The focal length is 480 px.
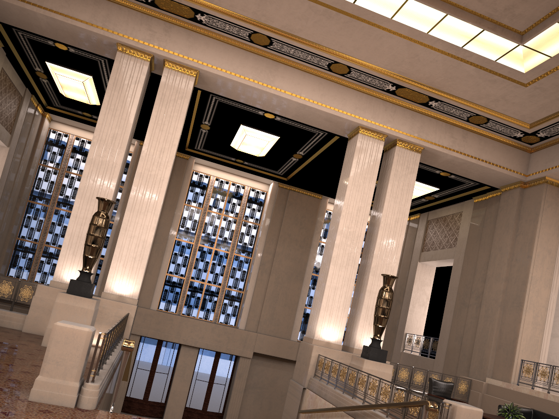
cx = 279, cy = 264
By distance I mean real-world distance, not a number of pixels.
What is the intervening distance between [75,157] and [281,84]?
935 cm

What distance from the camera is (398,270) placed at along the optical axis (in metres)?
18.5

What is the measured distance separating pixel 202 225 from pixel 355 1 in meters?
10.6

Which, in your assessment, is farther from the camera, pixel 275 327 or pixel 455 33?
pixel 275 327

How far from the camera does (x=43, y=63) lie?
12645 millimetres

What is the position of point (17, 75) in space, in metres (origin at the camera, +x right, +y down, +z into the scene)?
(-7.32, -5.29, 13.42)

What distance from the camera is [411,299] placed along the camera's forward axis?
17136 millimetres

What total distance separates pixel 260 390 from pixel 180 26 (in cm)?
1239

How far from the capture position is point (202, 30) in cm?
1068

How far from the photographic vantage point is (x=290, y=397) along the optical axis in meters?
11.4

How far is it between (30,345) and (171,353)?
9182 millimetres

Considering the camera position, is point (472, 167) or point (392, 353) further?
point (392, 353)

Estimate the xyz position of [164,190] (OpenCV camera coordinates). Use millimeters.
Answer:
(-2515, -1625, 10478)

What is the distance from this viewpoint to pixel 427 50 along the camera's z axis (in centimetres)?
976

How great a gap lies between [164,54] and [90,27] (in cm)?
158

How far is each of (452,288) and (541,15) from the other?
8.35 m

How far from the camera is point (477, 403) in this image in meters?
11.9

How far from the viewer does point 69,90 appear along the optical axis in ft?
44.6

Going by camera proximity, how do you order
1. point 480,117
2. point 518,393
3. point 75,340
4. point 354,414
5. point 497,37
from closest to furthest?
1. point 75,340
2. point 354,414
3. point 497,37
4. point 518,393
5. point 480,117

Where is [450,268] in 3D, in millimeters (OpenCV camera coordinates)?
(7328, 149, 20594)

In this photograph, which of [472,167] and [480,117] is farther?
[472,167]

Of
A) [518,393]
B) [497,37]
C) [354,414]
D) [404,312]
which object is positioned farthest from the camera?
[404,312]

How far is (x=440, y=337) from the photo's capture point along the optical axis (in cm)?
1484
